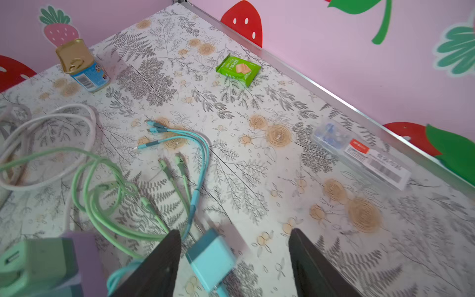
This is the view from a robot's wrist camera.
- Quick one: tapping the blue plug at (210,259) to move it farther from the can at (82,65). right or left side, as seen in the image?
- Left.
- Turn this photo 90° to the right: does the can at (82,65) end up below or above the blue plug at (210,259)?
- Above.
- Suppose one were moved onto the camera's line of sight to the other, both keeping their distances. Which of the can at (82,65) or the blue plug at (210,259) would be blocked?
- The can.
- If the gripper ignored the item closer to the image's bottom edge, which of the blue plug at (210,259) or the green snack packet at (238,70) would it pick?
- The green snack packet.
